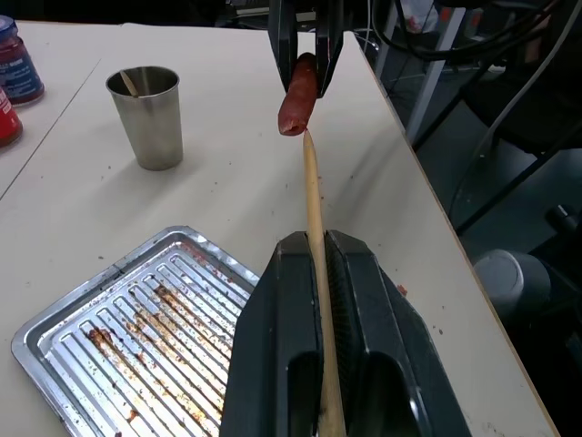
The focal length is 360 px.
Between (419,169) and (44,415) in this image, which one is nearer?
(44,415)

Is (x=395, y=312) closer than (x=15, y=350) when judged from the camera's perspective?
Yes

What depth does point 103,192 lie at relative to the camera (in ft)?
1.101

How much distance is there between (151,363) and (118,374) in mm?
19

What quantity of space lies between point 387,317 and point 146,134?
0.326 metres

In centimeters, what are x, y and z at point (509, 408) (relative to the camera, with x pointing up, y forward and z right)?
(-11.6, 21.6, 13.6)

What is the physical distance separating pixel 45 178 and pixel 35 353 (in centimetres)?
19.6

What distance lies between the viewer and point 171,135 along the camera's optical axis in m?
0.346

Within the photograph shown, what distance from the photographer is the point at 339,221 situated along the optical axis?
12.83 inches

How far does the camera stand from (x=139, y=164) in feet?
1.217

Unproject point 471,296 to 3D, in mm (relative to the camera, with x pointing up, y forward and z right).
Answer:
(-60, 276, 143)

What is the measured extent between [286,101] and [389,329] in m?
0.128

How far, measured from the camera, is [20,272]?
260 mm

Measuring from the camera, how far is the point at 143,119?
325mm

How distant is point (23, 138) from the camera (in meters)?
0.394

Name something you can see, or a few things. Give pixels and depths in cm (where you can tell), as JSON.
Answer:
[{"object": "sausage", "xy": [297, 96]}, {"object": "skewer", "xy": [313, 191], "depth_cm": 11.2}]

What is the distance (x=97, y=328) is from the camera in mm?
231
